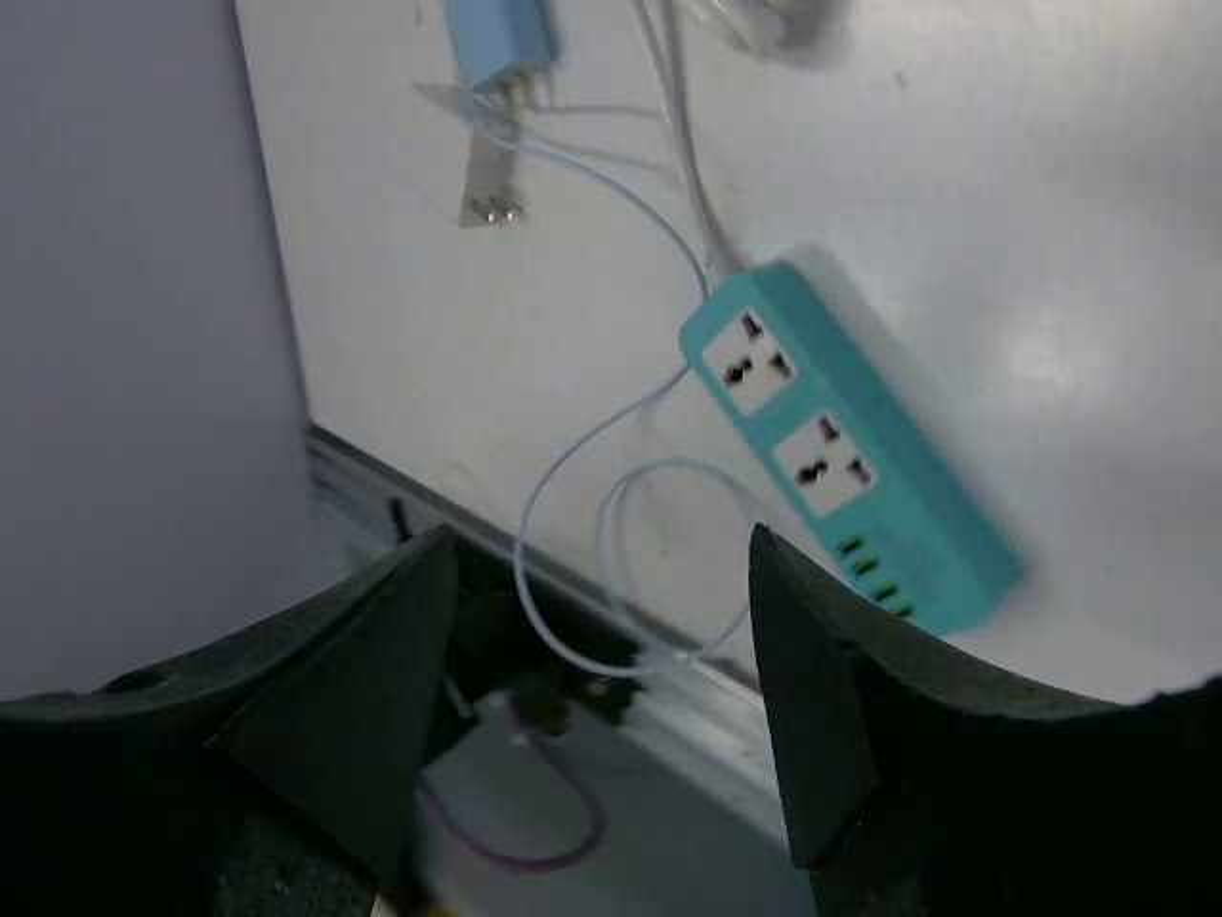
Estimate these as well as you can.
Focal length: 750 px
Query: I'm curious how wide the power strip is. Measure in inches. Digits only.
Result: 2.2
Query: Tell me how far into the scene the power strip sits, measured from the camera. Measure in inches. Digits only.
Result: 11.0
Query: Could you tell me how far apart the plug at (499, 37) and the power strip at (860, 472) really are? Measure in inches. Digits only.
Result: 9.9
